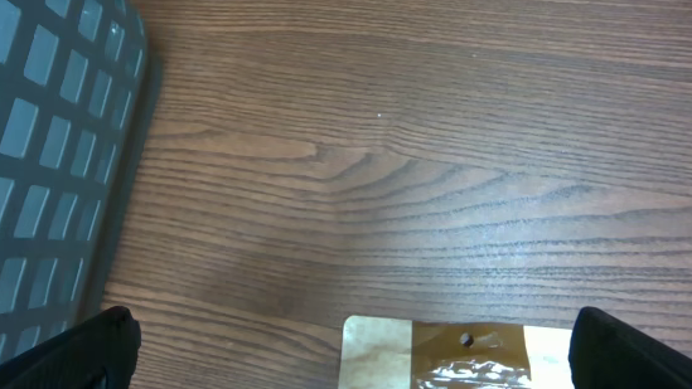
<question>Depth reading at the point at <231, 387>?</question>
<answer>Approximately 10.7 inches.</answer>
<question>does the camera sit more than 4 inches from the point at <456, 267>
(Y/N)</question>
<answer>Y</answer>
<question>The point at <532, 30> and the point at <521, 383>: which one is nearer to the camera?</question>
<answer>The point at <521, 383> is closer.</answer>
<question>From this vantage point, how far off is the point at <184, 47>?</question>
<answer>Maybe 12.5 inches.</answer>
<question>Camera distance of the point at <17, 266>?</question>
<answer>About 7.7 inches.</answer>
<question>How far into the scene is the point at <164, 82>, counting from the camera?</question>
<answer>The camera is 12.4 inches from the point at <164, 82>.</answer>
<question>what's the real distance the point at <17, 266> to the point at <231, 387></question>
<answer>5.7 inches</answer>
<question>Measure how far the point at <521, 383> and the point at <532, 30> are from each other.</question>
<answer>approx 9.3 inches</answer>
